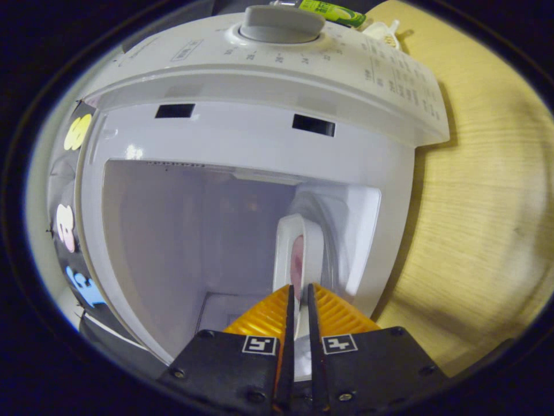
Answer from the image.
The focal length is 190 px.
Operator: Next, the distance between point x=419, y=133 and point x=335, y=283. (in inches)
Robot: 5.8
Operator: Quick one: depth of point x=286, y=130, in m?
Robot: 0.093
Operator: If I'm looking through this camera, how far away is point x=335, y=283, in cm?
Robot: 14.4
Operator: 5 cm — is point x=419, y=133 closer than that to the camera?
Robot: no
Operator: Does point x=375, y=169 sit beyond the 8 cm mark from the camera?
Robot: yes
